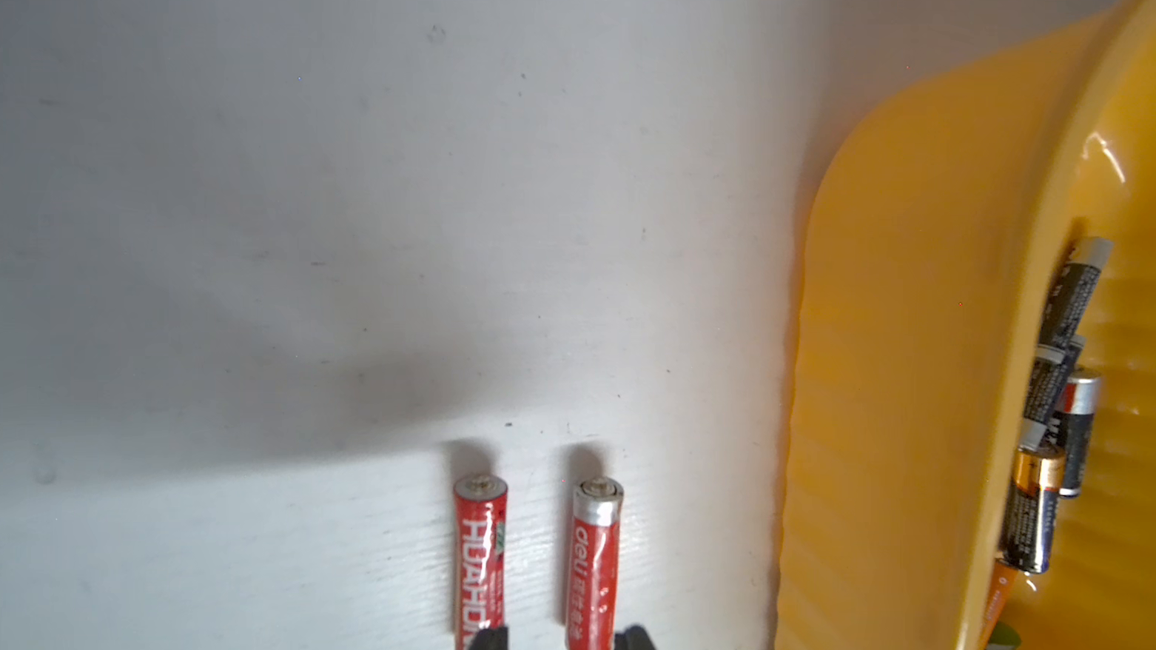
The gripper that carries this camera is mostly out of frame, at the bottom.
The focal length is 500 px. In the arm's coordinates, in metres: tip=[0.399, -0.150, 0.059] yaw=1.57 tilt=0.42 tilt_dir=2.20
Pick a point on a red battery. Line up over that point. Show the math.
Red battery: pixel (598, 495)
Spot straight below the gripper: (511, 530)
Gap right in the image: about 0.021 m
Gap up in the image: about 0.011 m
Image right, in the arm's axes = (cos(yaw), sin(yaw)) = (cos(1.57), sin(1.57)) = (0.001, 1.000)
Image up, in the arm's axes = (-sin(yaw), cos(yaw)) = (-1.000, 0.001)
Move = gap right * image right + gap up * image up = 0.021 * (0.001, 1.000) + 0.011 * (-1.000, 0.001) = (-0.011, 0.021) m
Goal = tip + move = (0.399, -0.150) + (-0.011, 0.021) = (0.388, -0.129) m
Distance to move = sqrt((-0.011)^2 + 0.021^2) = 0.024 m
Lined up before the move (within 0.02 m)? 0.024 >= 0.02, so no
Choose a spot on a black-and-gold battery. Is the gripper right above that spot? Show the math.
Black-and-gold battery: pixel (1037, 477)
Spot straight below the gripper: (511, 530)
Gap right in the image: about 0.198 m
Gap up in the image: about -0.010 m, after correcting for the viewing angle (in raw pixels, the point is above the landing spot)
Image right, in the arm's axes = (cos(yaw), sin(yaw)) = (cos(1.57), sin(1.57)) = (0.001, 1.000)
Image up, in the arm's axes = (-sin(yaw), cos(yaw)) = (-1.000, 0.001)
Move = gap right * image right + gap up * image up = 0.198 * (0.001, 1.000) + (-0.010) * (-1.000, 0.001) = (0.010, 0.198) m
Goal = tip + move = (0.399, -0.150) + (0.010, 0.198) = (0.409, 0.048) m
Distance to move = sqrt(0.010^2 + 0.198^2) = 0.198 m
Lined up (within 0.02 m)? 0.198 >= 0.02, so no
